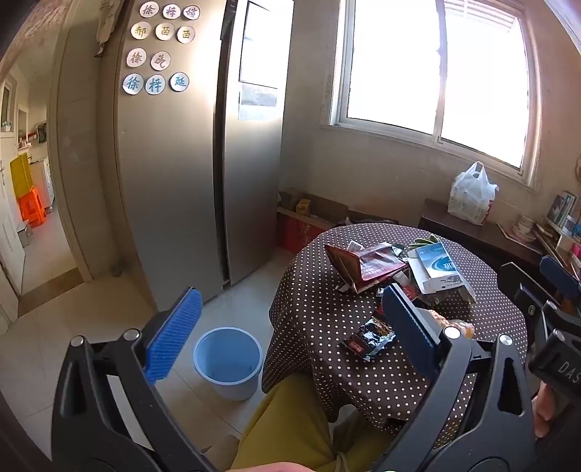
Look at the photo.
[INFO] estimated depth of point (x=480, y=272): 1.5 ft
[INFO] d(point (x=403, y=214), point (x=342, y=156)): 2.0 ft
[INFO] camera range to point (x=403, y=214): 4.6 ft
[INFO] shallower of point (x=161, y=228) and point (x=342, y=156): point (x=161, y=228)
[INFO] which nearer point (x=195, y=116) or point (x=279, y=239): point (x=195, y=116)
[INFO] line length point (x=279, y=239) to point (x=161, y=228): 3.5 ft
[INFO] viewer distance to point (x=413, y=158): 4.1 ft
